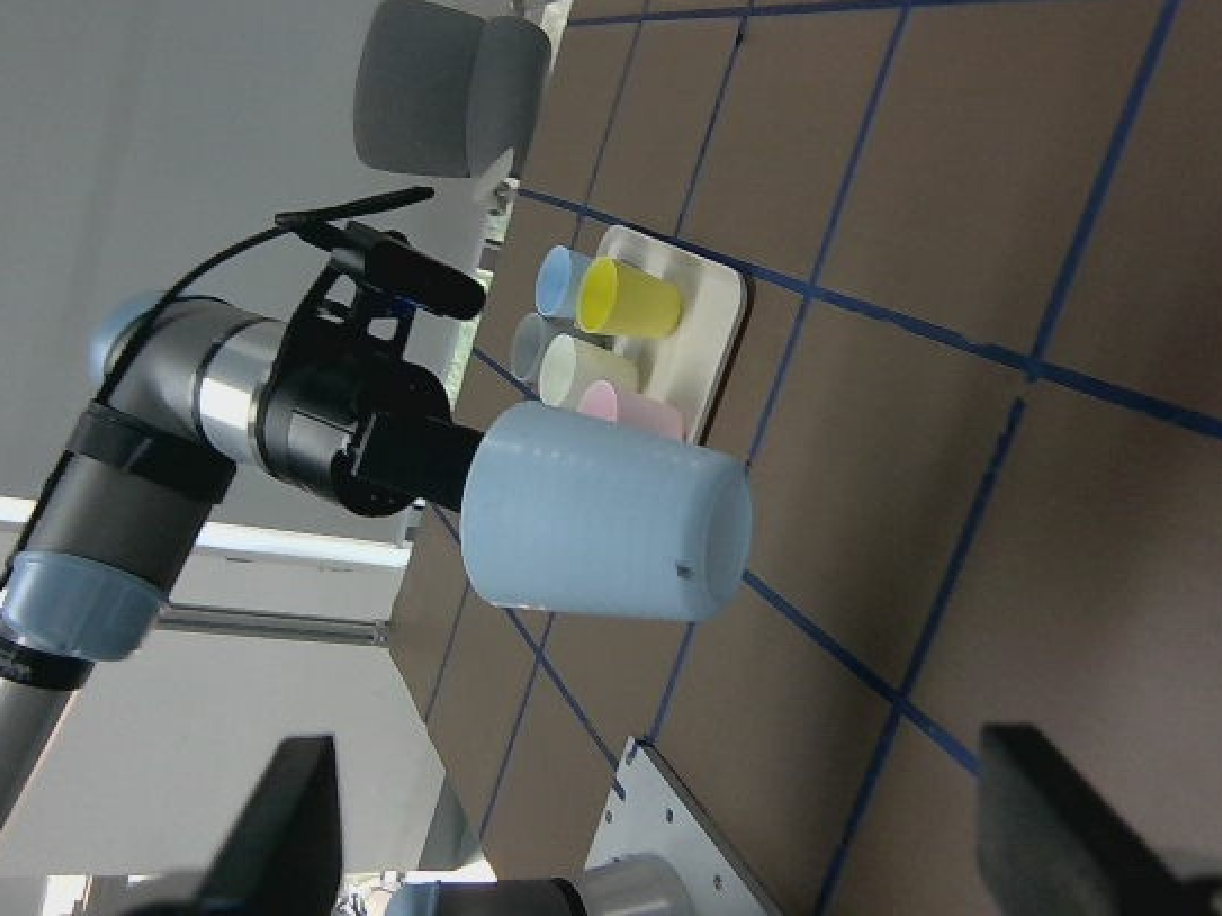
Question: How much length does the cup @ (606, 509) have? (in inches) Digits only.
Answer: 4.0

Question: What would you say the width of the cup @ (606, 509) is? (in inches) Digits only.
Answer: 2.7

Question: Where along the depth axis is the cup @ (606, 509), counting from the camera? (in inches) Digits only.
Answer: 14.0

